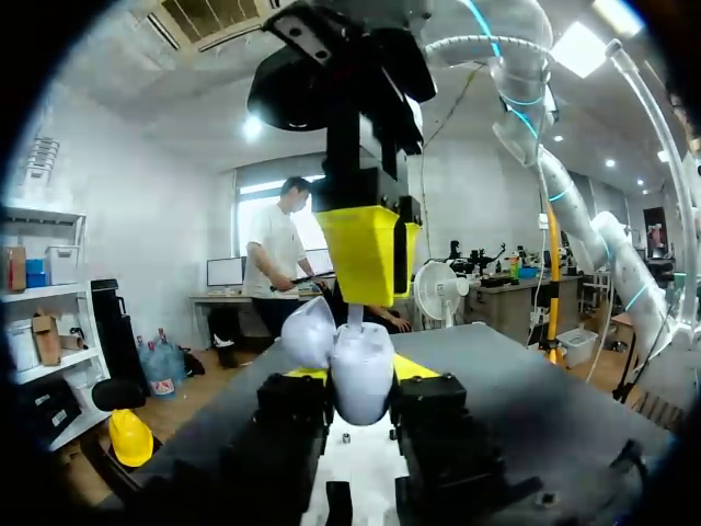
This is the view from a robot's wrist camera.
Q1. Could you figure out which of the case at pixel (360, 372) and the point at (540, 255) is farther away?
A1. the point at (540, 255)

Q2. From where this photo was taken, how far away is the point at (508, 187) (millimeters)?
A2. 2607 millimetres

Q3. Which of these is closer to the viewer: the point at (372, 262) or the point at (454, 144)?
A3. the point at (372, 262)

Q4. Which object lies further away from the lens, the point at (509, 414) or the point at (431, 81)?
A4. the point at (509, 414)

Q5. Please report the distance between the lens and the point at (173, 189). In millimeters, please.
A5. 1922 millimetres

